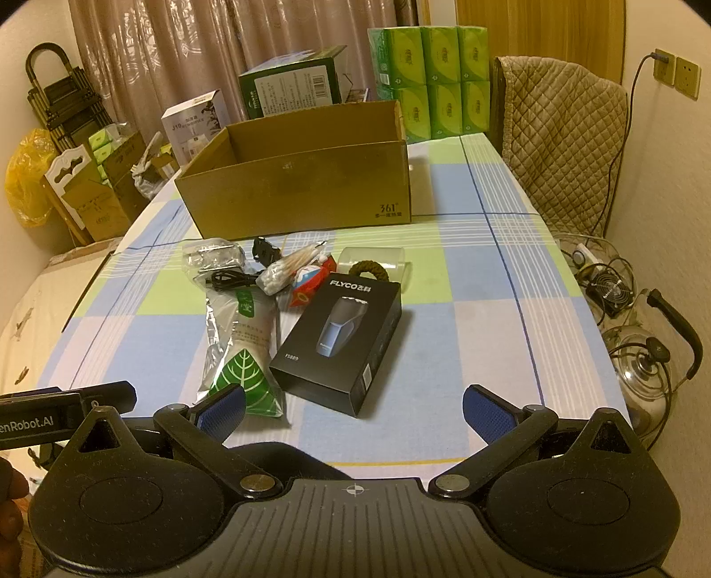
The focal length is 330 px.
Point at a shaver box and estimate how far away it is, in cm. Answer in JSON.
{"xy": [329, 358], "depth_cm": 27.6}
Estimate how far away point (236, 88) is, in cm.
135.3
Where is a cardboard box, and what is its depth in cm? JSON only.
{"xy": [324, 167], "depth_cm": 39.5}
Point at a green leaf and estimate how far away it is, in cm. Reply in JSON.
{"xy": [240, 370], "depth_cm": 28.8}
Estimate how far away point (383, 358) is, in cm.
32.1
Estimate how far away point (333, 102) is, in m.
0.575
